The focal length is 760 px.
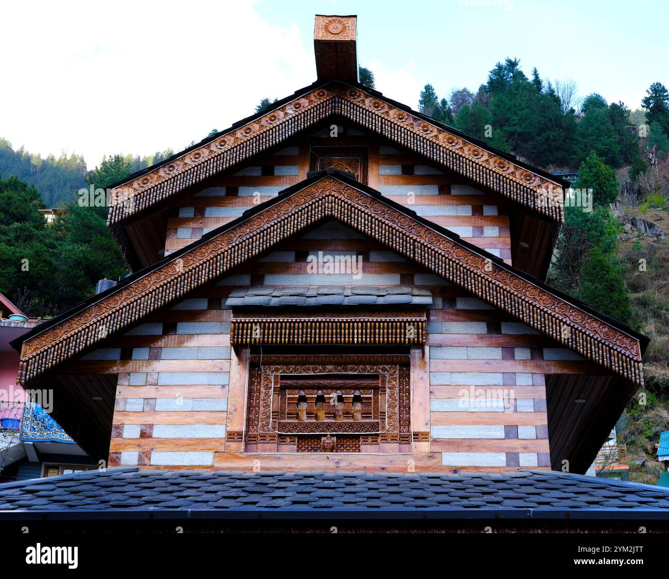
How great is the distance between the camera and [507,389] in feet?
30.9

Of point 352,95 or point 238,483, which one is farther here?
point 352,95

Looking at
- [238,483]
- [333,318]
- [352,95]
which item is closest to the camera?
[238,483]

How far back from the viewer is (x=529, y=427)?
921 cm

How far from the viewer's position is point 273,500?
7223 mm

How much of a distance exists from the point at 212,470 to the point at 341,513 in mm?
2814

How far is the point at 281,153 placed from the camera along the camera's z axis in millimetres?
12453

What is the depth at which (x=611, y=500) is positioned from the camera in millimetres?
7062

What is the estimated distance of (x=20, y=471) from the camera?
97.7ft

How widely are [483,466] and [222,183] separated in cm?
613

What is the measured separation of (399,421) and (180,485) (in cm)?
283

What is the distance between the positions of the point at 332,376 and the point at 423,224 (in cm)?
227

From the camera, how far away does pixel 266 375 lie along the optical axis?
9.75 meters

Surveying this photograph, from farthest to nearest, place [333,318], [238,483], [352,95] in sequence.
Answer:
[352,95] → [333,318] → [238,483]

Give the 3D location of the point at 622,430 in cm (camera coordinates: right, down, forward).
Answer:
(1451, 709, 3806)

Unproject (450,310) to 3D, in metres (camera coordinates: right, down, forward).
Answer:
(1.52, 0.27, 9.90)

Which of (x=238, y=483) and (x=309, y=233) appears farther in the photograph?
(x=309, y=233)

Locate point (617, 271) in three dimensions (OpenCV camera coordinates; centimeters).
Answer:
(1918, -124, 5116)

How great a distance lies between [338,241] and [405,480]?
11.8 ft

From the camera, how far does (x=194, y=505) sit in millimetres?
7055

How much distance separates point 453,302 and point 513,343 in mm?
942

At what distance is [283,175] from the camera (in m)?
12.3
